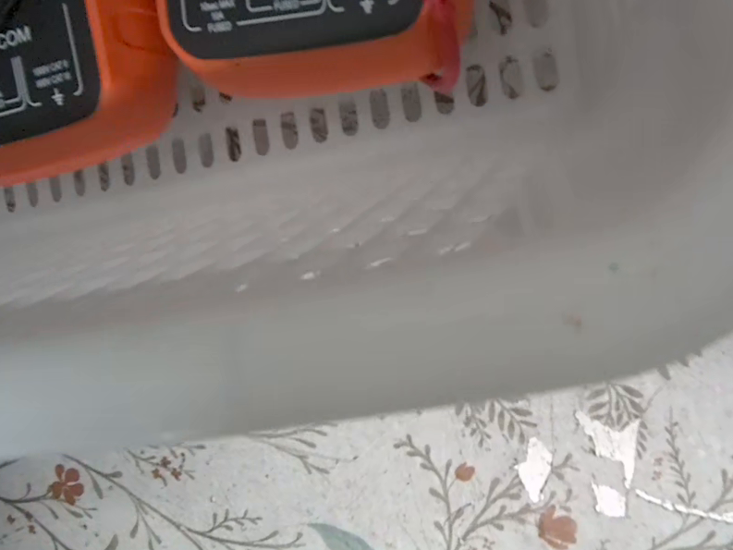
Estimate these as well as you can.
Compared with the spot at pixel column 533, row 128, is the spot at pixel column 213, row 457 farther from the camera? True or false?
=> True
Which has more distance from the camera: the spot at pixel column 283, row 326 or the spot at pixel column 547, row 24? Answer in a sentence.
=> Seen from the camera, of the spot at pixel column 547, row 24 and the spot at pixel column 283, row 326 the further one is the spot at pixel column 547, row 24.
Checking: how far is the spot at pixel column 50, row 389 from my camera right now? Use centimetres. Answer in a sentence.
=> The image puts the spot at pixel column 50, row 389 at a depth of 11.7 centimeters.
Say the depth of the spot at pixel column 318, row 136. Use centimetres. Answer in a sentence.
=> From where the picture was taken, the spot at pixel column 318, row 136 is about 20.6 centimeters away.
